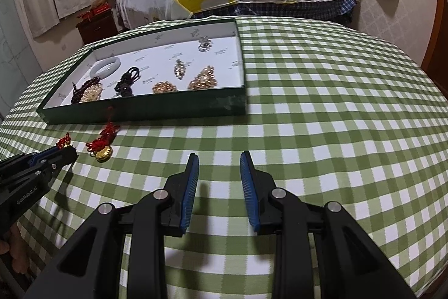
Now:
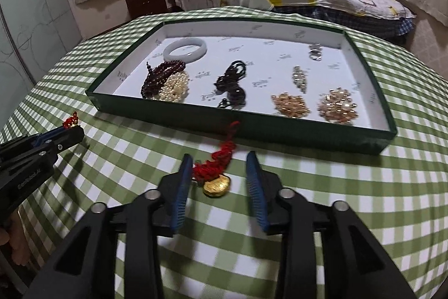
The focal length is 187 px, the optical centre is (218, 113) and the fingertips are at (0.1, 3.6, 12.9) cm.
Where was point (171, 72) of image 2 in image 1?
[88, 86]
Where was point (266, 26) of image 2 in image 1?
[166, 34]
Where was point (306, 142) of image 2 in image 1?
[164, 114]
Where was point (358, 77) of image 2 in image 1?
[237, 54]
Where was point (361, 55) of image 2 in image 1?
[239, 35]
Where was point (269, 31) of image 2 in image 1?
[169, 37]
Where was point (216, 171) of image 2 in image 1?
[103, 144]
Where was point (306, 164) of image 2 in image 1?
[166, 130]
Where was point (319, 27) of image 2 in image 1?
[211, 22]
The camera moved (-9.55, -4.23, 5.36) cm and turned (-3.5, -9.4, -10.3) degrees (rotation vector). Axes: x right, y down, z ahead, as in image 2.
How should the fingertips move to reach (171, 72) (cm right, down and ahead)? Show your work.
Match in image 1: (88, 86)
Lens distortion: too large to triangulate
Depth by eye ≈ 21.2 cm
Right of the camera ≈ -5.5 cm
Down from the camera ≈ -4.7 cm
Offset = (right, down, depth) - fingertips = (-5.5, -4.7, 21.2) - (0.1, 3.6, 12.9) = (-5.6, -8.3, 8.3) cm
Is that point where the fingertips would close? no
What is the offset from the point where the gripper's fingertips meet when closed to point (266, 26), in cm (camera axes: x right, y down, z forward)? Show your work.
Match in image 1: (166, 34)
Lens distortion: too large to triangulate
Depth by eye ≈ 27.7 cm
Right of the camera ≈ 7.9 cm
Down from the camera ≈ -14.2 cm
Offset = (right, down, depth) - fingertips = (7.9, -14.2, 27.7) - (0.1, 3.6, 12.9) = (7.8, -17.8, 14.8) cm
Is that point where the fingertips would close? no
